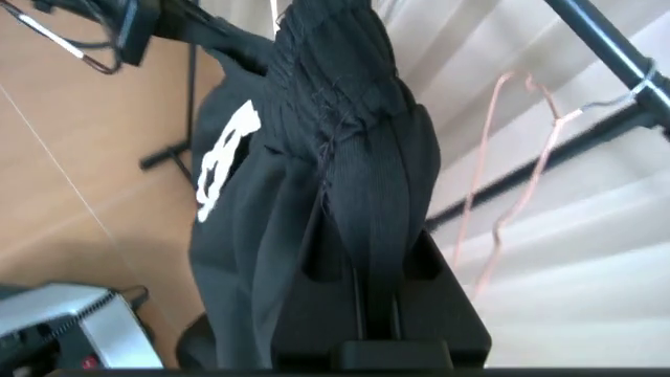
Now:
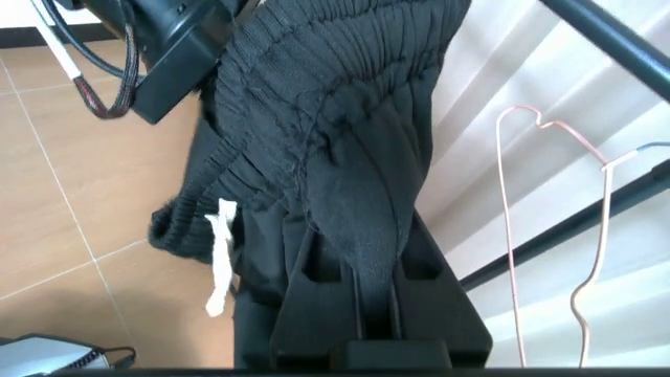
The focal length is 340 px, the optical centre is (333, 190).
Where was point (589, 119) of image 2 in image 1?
[560, 57]
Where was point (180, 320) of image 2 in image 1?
[183, 259]
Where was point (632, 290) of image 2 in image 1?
[585, 212]
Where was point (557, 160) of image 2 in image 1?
[528, 97]
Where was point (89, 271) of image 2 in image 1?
[88, 221]
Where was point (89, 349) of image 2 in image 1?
[105, 290]
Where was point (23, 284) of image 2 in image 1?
[27, 237]
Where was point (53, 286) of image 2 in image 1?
[57, 237]
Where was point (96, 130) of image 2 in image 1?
[65, 77]
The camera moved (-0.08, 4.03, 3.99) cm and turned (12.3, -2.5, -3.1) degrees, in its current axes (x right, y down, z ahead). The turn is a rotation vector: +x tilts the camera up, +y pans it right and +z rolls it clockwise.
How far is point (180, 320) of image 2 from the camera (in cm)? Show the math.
Match in image 1: (183, 259)
Lens distortion: small
Without the rotation = (183, 259) rotated by (-12.3, 2.5, 3.1) degrees = (185, 329)
Shift in y = 329 - 320 = 9 px, too small to triangulate
Depth ≈ 108.9 cm
